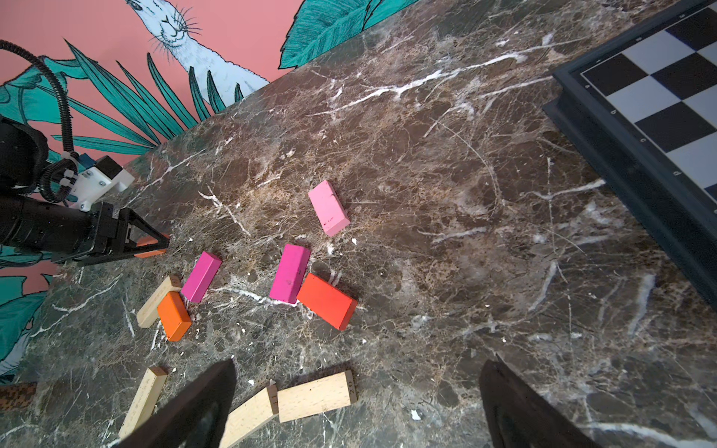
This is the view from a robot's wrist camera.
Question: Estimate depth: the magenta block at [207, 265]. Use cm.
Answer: About 34.5 centimeters.

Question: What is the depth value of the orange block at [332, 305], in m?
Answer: Depth: 0.249 meters.

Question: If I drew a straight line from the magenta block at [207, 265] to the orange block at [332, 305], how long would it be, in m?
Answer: The distance is about 0.206 meters.

